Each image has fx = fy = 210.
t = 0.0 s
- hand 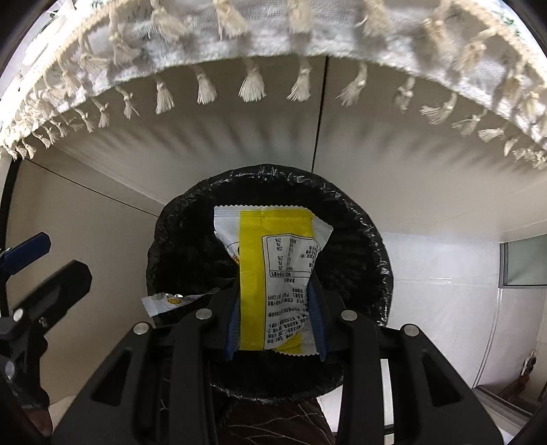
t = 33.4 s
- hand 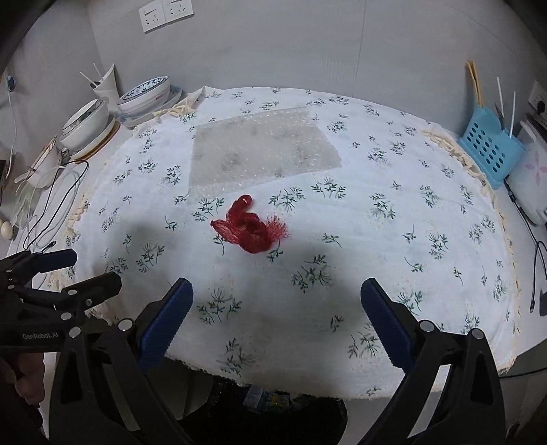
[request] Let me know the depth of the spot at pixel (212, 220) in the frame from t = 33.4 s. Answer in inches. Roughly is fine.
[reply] Roughly 10in
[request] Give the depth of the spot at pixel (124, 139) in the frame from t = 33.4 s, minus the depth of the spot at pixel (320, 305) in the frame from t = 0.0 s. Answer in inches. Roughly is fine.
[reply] 12in
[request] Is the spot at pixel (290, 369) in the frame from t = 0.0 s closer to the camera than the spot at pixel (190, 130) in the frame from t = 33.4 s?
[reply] Yes
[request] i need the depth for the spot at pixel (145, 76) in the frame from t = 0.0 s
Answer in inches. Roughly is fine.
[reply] Roughly 3in
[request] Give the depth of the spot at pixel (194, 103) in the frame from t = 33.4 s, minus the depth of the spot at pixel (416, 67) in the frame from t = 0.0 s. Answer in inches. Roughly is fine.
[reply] 13in
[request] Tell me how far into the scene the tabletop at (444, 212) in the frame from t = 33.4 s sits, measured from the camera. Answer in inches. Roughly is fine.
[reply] Roughly 10in
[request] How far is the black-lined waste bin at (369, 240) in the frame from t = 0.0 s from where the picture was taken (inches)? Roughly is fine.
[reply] Roughly 8in
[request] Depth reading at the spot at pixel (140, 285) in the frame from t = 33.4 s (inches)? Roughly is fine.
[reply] Roughly 8in
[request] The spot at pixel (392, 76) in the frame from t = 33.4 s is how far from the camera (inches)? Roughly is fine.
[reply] Roughly 13in
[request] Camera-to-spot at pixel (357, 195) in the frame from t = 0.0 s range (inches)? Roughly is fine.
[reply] Roughly 14in
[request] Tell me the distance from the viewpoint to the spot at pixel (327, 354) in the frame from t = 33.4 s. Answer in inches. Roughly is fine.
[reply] Roughly 7in
